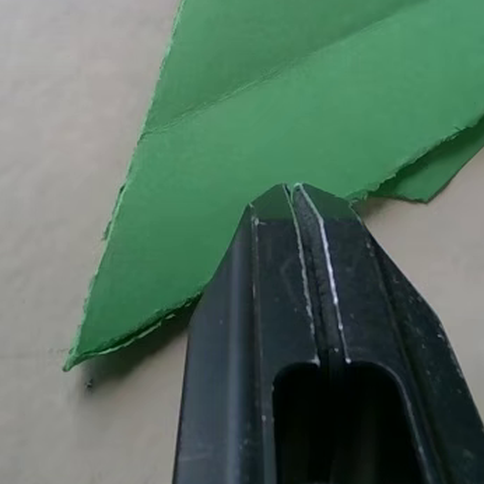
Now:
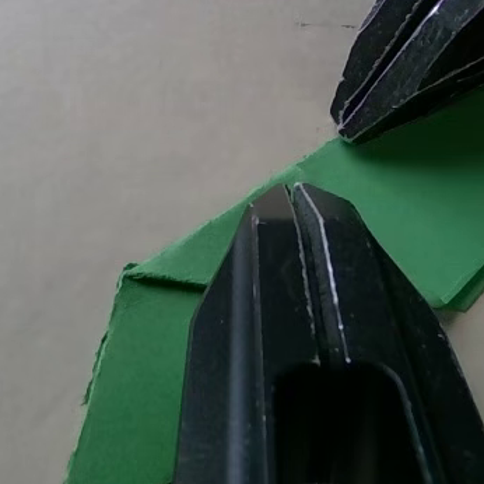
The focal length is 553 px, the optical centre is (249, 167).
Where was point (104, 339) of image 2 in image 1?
moved
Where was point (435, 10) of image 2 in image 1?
moved
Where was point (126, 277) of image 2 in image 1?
moved
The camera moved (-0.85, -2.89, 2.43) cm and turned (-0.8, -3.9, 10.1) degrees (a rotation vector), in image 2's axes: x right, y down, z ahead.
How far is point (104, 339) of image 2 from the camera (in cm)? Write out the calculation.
Match in image 1: it moved, so can't triangulate
Depth by eye ≈ 9.0 cm
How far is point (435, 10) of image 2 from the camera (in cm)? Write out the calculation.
Match in image 1: it moved, so can't triangulate
Depth by eye ≈ 9.9 cm
